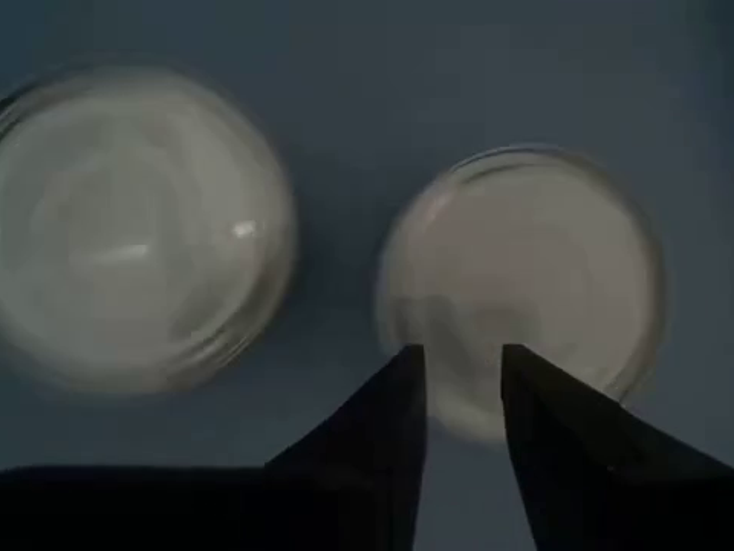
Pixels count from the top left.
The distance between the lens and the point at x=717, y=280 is 17.3 centimetres.
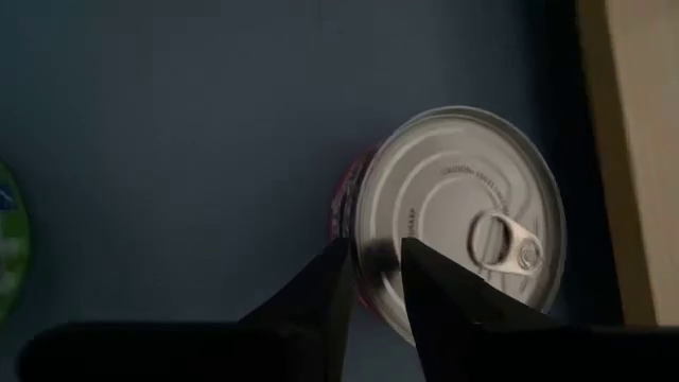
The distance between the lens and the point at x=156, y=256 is 11.5 centimetres.
